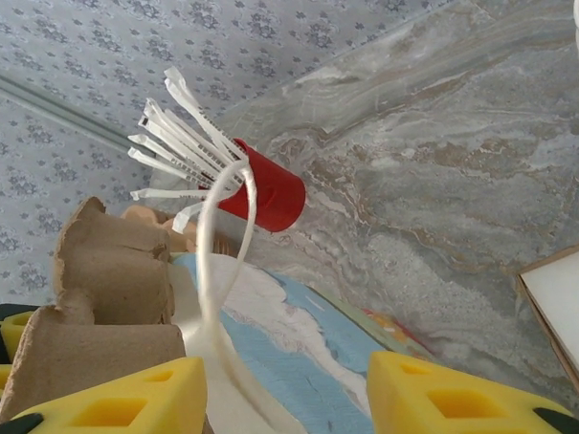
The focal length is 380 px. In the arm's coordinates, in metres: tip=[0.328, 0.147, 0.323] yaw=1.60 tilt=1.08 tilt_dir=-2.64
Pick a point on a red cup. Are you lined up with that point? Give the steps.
Red cup: pixel (281, 190)
Where the gripper would land, going straight down: (530, 394)
Error right in the picture ≈ -0.209 m
Error up in the picture ≈ 0.255 m
Picture right, in the arm's axes = (cos(yaw), sin(yaw)) = (cos(1.60), sin(1.60)) = (-0.029, 1.000)
Picture up, in the arm's axes = (-sin(yaw), cos(yaw)) = (-1.000, -0.029)
Move = error right * picture right + error up * picture up = -0.209 * (-0.029, 1.000) + 0.255 * (-1.000, -0.029) = (-0.249, -0.216) m
Goal = tip + move = (0.328, 0.147) + (-0.249, -0.216) = (0.079, -0.069) m
Distance to move = sqrt((-0.249)^2 + (-0.216)^2) = 0.330 m
Lined up (within 0.02 m)? 0.330 >= 0.02, so no
